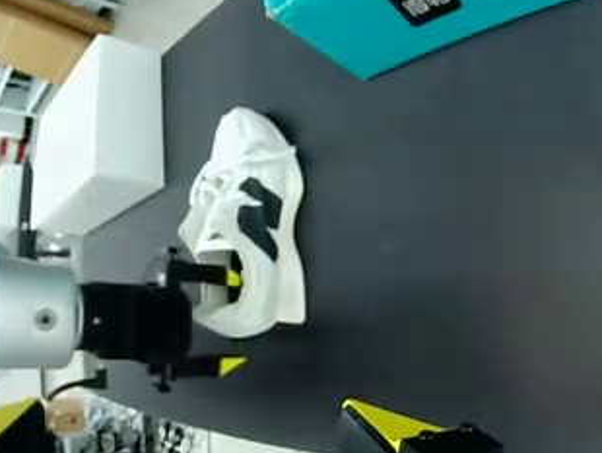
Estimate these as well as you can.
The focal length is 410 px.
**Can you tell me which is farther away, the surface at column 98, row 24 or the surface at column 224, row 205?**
The surface at column 98, row 24

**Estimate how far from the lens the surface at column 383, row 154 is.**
17.0 inches

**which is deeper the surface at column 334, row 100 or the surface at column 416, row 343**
The surface at column 334, row 100

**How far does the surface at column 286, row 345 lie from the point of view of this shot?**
18.9 inches

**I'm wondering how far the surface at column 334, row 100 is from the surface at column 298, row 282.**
8.7 inches

